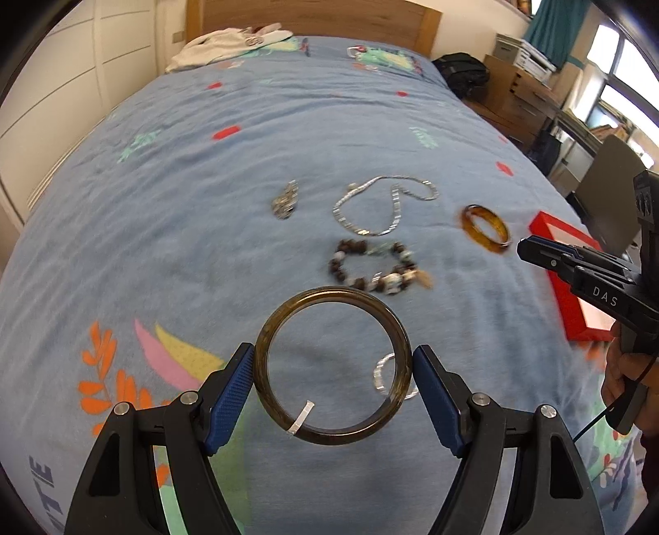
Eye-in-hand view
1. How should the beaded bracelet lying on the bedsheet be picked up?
Pinch it gently by a few beads and lift slowly so the string isn't strained.
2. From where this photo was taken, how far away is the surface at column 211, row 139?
306 millimetres
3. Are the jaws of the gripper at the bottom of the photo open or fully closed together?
Open, with a ring between them
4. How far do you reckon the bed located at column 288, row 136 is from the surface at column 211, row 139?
119 millimetres
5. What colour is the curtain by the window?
Teal green
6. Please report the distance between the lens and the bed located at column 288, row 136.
326 millimetres
